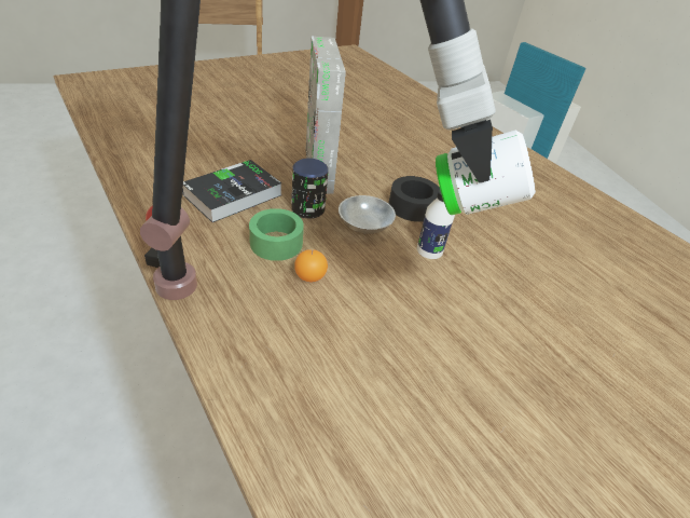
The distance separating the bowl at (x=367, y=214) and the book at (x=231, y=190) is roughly 299mm.
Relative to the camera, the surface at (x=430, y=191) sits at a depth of 1086mm.
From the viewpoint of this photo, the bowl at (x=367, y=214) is 1051mm away.
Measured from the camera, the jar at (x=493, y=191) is 533mm away.
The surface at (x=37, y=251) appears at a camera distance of 2062mm.
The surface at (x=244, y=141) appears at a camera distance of 1248mm.
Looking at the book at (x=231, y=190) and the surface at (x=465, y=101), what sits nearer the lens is the surface at (x=465, y=101).
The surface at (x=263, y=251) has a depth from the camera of 903mm.
